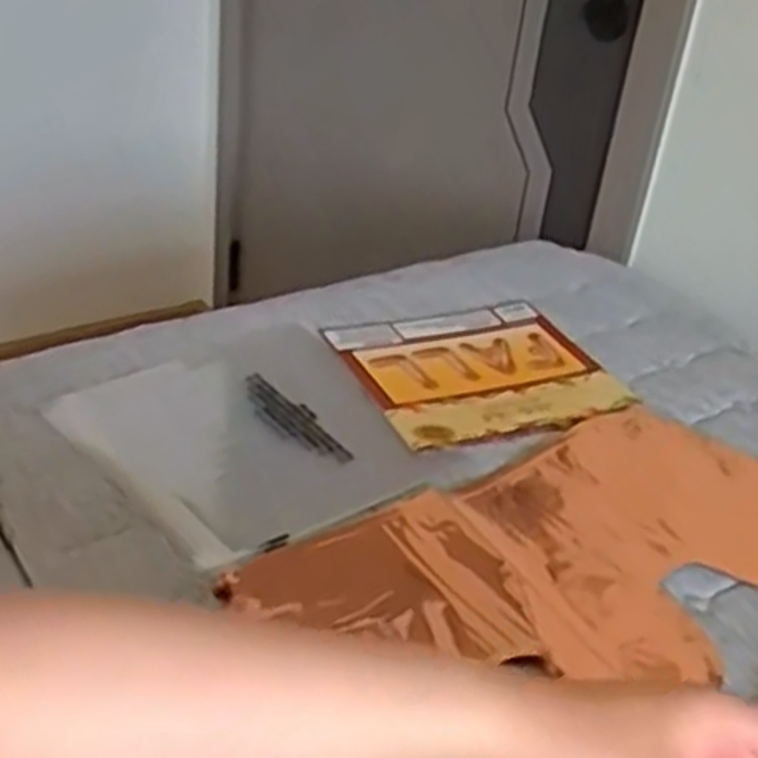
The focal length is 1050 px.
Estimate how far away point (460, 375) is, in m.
0.79
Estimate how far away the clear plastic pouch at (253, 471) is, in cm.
68.3
